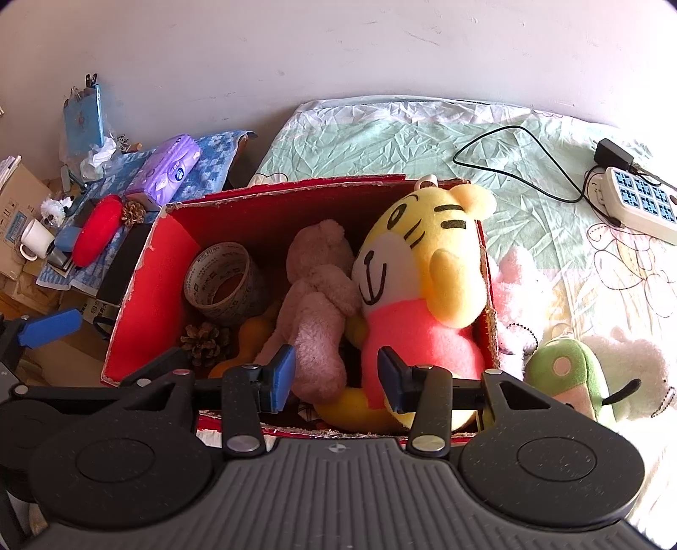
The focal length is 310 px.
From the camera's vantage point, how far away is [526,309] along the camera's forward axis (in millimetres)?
223

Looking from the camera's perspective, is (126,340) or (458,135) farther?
(458,135)

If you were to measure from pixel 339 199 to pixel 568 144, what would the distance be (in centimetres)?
43.9

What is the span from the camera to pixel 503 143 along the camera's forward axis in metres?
0.42

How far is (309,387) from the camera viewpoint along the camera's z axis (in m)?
0.19

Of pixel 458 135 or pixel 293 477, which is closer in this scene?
pixel 293 477

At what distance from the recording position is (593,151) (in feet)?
1.24

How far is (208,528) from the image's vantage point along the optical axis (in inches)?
1.31

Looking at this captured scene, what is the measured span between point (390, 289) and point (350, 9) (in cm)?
49.8

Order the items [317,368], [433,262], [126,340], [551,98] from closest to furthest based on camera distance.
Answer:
[433,262] < [317,368] < [126,340] < [551,98]

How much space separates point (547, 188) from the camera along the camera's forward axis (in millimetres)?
362

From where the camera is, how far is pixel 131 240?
47.7 cm

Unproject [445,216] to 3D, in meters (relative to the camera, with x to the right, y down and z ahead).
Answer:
(0.064, -0.035, 0.180)

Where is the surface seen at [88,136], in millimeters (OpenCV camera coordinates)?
(-701, -389, 611)

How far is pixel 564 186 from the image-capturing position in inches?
14.08

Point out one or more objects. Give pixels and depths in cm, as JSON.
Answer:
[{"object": "red box", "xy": [144, 296], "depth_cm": 25.2}]

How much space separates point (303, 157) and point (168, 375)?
17.85 inches

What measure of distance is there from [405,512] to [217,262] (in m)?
0.35
